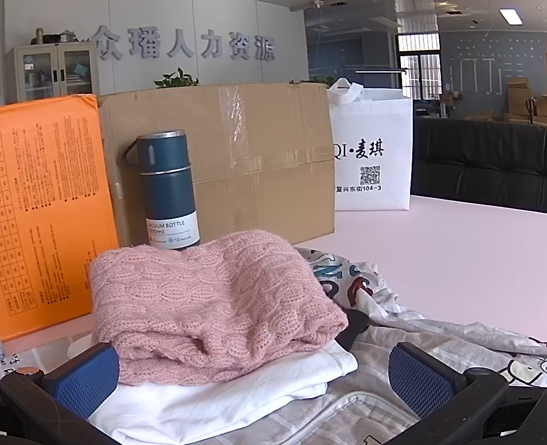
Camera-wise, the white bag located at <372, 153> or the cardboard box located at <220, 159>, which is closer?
The cardboard box
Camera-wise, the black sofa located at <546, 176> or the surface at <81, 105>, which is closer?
The surface at <81, 105>
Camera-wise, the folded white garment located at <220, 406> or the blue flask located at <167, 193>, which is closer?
The folded white garment
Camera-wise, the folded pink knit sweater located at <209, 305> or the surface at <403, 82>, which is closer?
The folded pink knit sweater located at <209, 305>
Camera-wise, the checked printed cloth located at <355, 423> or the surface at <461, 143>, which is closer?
The checked printed cloth located at <355, 423>
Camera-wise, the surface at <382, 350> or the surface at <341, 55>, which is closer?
The surface at <382, 350>
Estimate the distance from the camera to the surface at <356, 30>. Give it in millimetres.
5922 mm
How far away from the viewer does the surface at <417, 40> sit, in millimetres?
5938 mm
